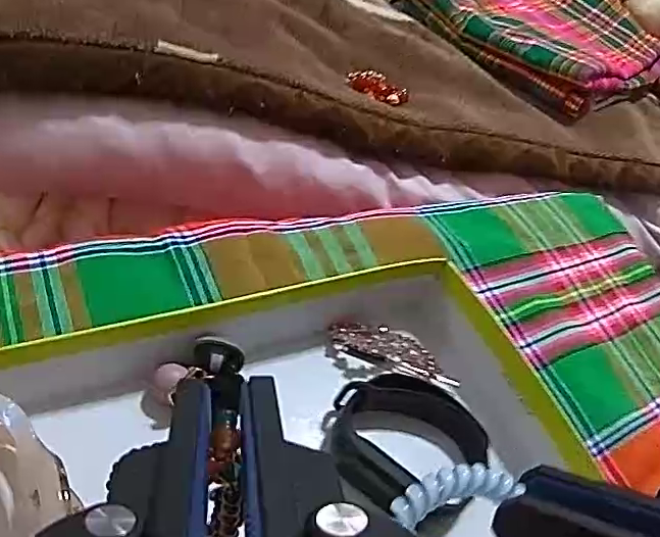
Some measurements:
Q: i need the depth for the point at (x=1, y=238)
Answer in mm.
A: 357 millimeters
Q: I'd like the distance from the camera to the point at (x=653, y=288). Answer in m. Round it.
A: 0.37 meters
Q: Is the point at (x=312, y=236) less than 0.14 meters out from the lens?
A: nope
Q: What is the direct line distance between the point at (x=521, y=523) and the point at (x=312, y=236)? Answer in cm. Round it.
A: 18 centimeters
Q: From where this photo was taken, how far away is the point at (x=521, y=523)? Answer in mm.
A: 160 millimeters
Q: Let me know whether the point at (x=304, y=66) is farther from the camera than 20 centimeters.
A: yep
